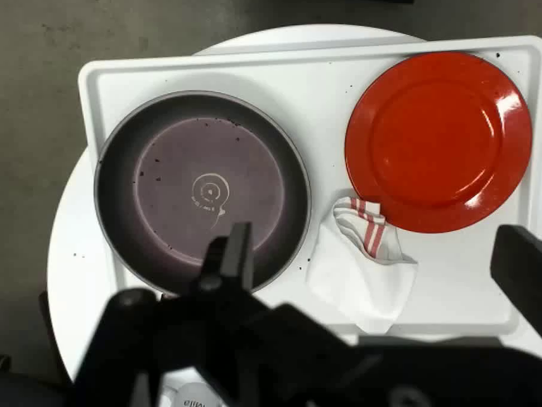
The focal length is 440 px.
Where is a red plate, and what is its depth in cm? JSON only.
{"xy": [438, 131], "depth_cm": 63.3}
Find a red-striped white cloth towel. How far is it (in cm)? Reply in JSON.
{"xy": [361, 273], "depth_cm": 69.1}
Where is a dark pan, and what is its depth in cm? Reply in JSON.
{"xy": [200, 170], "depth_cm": 66.8}
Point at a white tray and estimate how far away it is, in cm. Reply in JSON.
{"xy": [304, 86], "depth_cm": 63.1}
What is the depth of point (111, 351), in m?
0.089
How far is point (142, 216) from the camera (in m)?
0.689
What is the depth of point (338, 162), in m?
0.656
